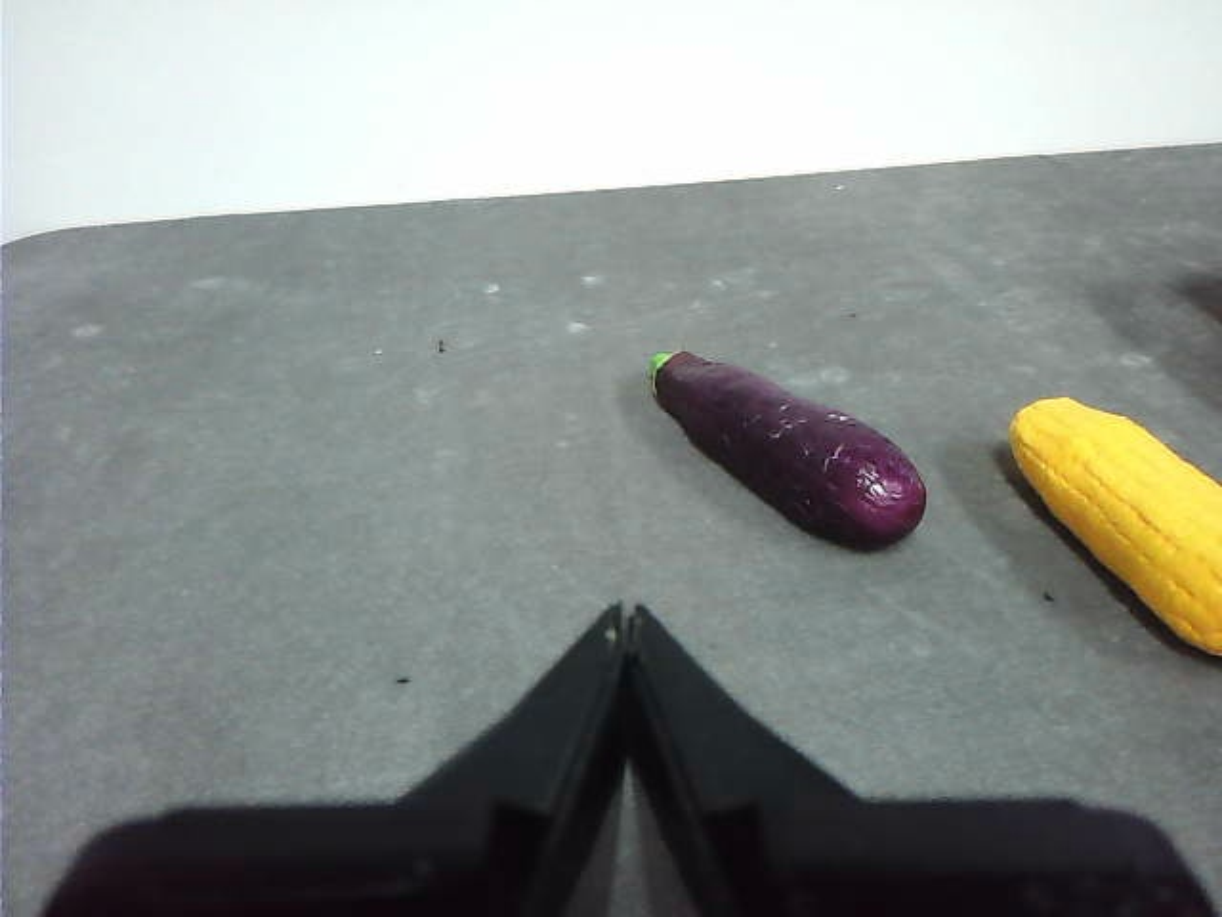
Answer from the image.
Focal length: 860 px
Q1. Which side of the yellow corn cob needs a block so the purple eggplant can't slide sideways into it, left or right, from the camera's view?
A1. left

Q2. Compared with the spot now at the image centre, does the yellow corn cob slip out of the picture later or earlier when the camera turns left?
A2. earlier

